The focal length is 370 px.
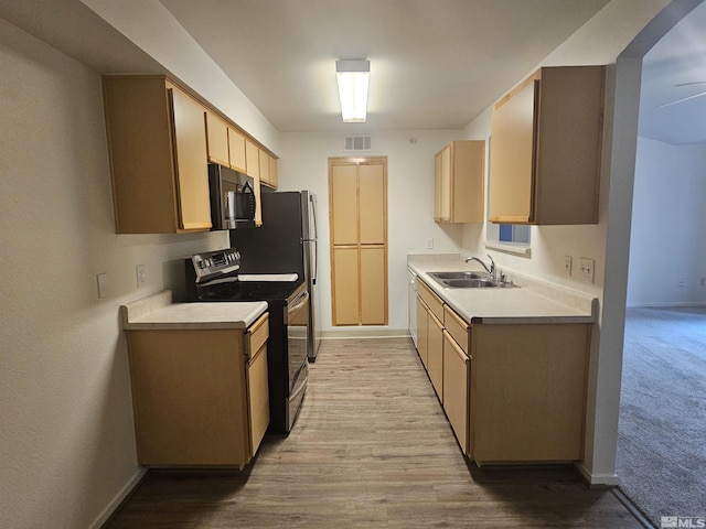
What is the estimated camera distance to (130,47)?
1.60 m

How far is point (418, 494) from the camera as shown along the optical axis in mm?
1993

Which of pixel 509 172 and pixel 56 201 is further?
pixel 509 172

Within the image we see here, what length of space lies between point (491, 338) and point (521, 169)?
96cm

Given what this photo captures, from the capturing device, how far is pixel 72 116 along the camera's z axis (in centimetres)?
170

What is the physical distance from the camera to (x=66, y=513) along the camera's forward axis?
1606mm

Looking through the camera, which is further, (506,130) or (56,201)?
(506,130)

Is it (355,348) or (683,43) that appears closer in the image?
(683,43)

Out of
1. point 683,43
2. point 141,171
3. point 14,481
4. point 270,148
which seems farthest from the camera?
point 270,148

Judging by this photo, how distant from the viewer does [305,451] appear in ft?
7.84

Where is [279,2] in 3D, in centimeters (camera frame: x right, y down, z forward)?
(-35, -126, 180)

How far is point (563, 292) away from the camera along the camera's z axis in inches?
88.0

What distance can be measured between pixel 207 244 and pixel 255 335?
4.08 ft

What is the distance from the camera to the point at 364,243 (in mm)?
4586

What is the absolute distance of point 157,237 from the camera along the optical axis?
2316 mm

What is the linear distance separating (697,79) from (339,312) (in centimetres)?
407

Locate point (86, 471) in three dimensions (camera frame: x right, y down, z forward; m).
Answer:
(-1.24, 0.96, 1.74)

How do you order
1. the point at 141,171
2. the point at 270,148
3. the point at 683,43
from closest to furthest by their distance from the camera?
the point at 141,171 → the point at 683,43 → the point at 270,148

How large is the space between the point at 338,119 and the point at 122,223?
2.59m

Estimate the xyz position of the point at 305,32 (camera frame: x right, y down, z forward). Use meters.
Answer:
(-0.27, -1.30, 2.09)

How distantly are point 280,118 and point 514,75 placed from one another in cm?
223

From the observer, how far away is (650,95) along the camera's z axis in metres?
3.71

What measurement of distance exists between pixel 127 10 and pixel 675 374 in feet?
15.4
